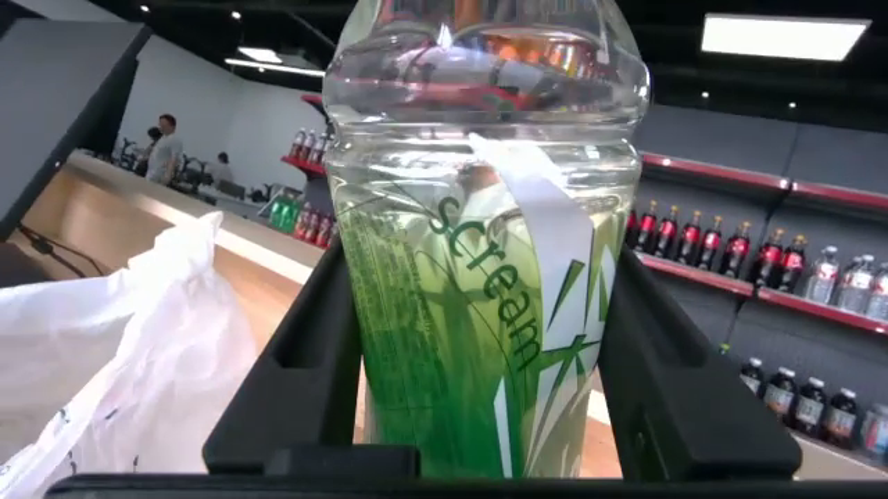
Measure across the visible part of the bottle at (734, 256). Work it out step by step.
Actual size ≈ 21.6 cm
Edge pixels: (728, 276), (745, 222)
Apparent size = √((745 − 728)² + (276 − 222)²) = 57 px
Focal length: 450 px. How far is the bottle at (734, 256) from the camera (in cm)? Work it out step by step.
Distance = focal length × actual size ÷ apparent size = 450 × 21.6 ÷ 57 = 170.5 cm
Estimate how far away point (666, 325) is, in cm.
8.6
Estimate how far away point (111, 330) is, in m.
0.39
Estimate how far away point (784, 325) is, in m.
1.58
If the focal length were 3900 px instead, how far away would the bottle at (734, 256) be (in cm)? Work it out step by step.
Distance = focal length × actual size ÷ apparent size = 3900 × 21.6 ÷ 57 = 1477.9 cm
